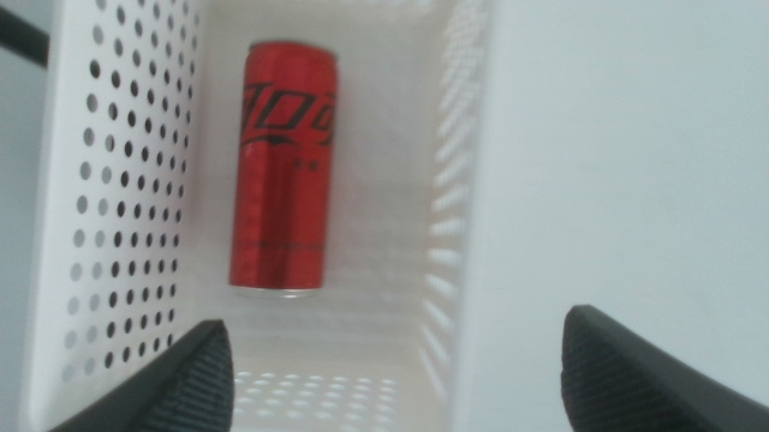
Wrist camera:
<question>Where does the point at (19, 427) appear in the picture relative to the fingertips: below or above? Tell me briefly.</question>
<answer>The point at (19, 427) appears below the fingertips in the picture.</answer>
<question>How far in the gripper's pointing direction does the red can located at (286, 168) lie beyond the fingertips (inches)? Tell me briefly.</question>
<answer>Approximately 6.7 in.</answer>
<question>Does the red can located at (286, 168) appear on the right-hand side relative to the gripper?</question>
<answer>Nope.</answer>
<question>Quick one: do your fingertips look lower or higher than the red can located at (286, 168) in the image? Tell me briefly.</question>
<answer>In the image, the fingertips appear lower than the red can located at (286, 168).</answer>
